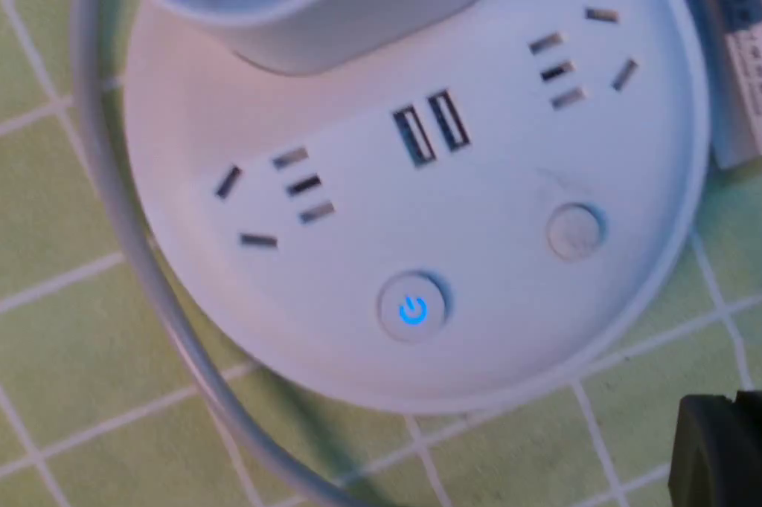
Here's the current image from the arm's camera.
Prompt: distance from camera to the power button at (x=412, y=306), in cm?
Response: 15.5 centimetres.

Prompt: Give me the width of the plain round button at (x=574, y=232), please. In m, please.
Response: 0.013 metres.

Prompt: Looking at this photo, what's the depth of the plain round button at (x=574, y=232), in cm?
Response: 15.8 centimetres.

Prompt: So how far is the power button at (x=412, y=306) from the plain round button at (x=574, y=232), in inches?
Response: 1.6 inches.

